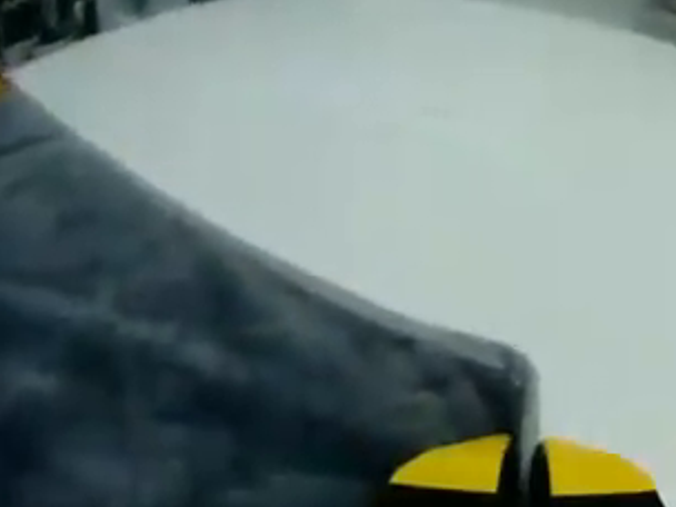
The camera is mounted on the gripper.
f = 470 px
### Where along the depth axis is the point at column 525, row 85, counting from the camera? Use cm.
Its depth is about 35.4 centimetres.

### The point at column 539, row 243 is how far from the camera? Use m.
0.187 metres or so.

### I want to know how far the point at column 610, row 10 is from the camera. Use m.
Roughly 2.103 metres.

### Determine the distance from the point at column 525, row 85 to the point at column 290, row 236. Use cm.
Around 26.4 centimetres, point to point.

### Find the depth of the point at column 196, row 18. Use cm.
It's roughly 69.8 centimetres from the lens.

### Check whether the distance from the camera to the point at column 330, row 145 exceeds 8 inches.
Yes

